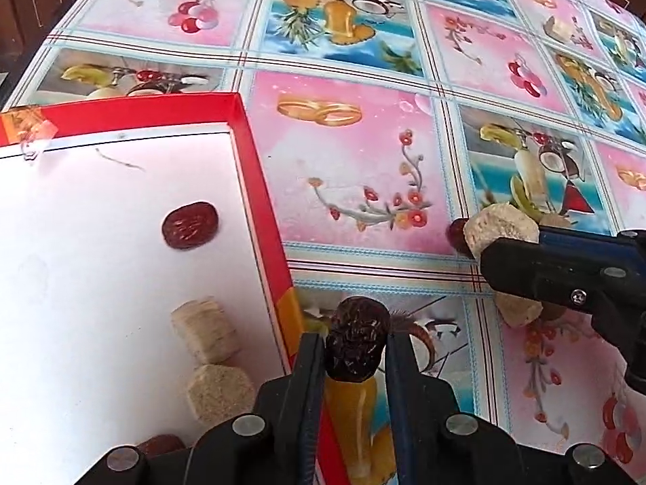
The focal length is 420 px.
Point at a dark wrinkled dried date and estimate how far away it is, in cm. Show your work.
Pixel: (360, 319)
Opposite edges: (346, 381), (367, 297)
Size in pixels = sqrt((367 - 346)**2 + (381 - 297)**2) = 87 px
Actual size ~ 2.6 cm
Distance from the camera = focal length * actual size / size in pixels = 420 * 2.6 / 87 = 12.6 cm
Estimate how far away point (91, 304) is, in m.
0.16
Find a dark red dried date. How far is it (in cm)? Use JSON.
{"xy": [191, 224], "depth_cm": 17.7}
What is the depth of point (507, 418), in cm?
19.0
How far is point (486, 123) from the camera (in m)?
0.29
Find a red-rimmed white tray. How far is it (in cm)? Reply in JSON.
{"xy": [6, 295], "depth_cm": 14.2}
